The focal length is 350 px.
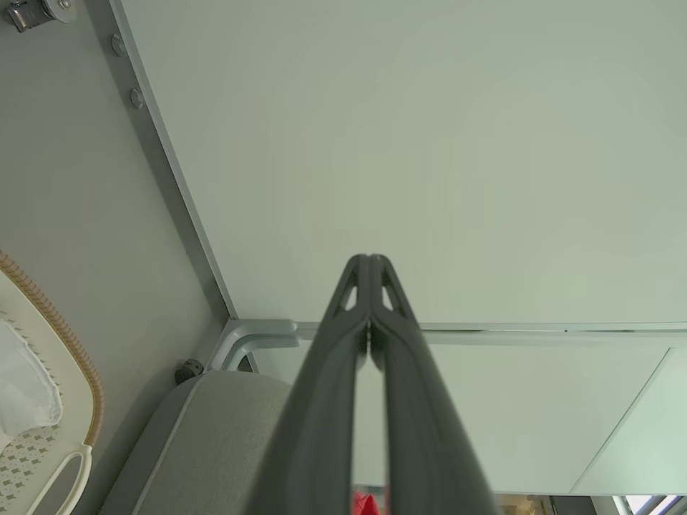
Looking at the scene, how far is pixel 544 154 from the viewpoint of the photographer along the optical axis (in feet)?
1.922

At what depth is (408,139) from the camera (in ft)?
1.992

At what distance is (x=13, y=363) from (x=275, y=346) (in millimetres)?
610

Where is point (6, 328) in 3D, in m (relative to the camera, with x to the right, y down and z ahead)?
(-0.353, 0.075, 0.365)

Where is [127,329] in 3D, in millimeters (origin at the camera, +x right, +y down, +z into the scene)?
(-407, 135, 668)

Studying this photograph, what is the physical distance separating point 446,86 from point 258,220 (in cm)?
44.7

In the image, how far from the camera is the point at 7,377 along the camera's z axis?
0.396 meters

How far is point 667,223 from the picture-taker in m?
0.617

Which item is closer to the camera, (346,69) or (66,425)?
(66,425)

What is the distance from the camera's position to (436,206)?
26.75 inches

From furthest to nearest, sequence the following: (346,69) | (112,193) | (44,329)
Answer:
(112,193), (346,69), (44,329)

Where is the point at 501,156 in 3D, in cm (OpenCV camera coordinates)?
(28.0, -18.0, 60.1)

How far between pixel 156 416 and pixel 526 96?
90.3cm

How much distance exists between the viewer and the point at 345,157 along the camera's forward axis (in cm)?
64.3

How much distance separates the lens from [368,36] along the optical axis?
522mm

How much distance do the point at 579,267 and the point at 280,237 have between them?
2.094ft

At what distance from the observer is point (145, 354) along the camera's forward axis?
2.354 feet

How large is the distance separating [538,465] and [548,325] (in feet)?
2.210

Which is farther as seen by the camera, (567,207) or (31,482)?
(567,207)

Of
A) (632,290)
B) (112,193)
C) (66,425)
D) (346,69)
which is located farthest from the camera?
(632,290)

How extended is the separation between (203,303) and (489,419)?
0.896 meters

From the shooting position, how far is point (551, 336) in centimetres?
83.0

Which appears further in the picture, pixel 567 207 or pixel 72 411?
pixel 567 207
